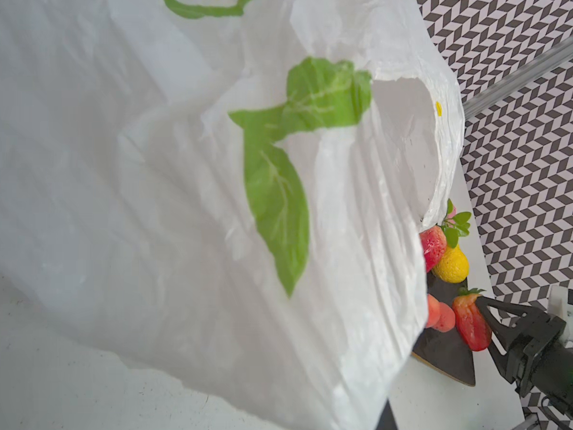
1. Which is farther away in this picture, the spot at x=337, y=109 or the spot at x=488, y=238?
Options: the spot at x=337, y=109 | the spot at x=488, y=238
the spot at x=488, y=238
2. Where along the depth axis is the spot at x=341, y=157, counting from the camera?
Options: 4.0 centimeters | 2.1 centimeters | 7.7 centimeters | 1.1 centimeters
7.7 centimeters
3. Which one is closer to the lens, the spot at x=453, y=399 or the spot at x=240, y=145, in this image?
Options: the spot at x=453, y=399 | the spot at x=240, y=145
the spot at x=240, y=145
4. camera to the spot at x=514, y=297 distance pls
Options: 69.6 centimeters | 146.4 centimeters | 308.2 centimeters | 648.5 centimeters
69.6 centimeters
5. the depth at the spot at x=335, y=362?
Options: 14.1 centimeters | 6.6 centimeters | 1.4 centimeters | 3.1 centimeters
6.6 centimeters
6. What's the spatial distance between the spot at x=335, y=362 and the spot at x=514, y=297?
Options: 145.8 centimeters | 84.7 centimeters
84.7 centimeters
